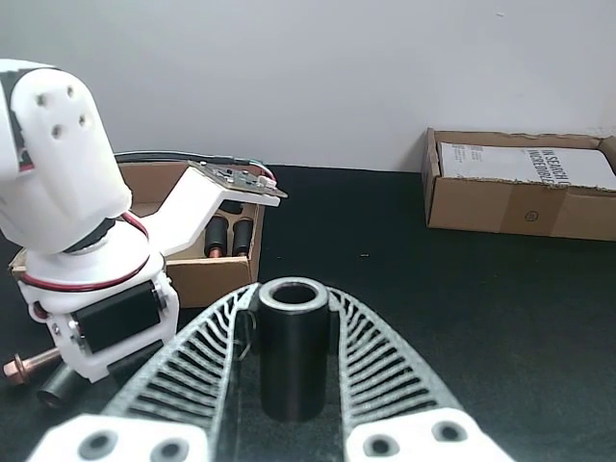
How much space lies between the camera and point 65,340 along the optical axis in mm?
212

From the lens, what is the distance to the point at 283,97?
0.461 m

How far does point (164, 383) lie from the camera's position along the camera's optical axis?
9.2cm

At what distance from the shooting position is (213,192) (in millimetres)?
277

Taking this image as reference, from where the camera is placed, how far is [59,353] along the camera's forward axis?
10.66 inches

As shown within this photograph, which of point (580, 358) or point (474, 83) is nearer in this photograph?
point (580, 358)

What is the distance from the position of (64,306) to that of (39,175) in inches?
2.48

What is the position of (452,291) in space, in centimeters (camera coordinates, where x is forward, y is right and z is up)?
(32.9, 11.1, -5.1)

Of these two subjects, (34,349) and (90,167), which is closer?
(90,167)

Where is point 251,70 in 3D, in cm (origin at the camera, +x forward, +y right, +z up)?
(44.8, -5.5, 15.7)

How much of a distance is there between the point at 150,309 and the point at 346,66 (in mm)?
311

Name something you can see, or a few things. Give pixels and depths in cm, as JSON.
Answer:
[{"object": "black sleeve", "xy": [294, 357], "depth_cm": 12.2}]

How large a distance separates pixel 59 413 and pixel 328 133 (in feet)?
1.146

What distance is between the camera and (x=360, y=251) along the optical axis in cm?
37.4

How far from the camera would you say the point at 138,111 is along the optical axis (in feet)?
1.610

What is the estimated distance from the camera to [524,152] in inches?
17.02

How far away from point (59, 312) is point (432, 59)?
374mm
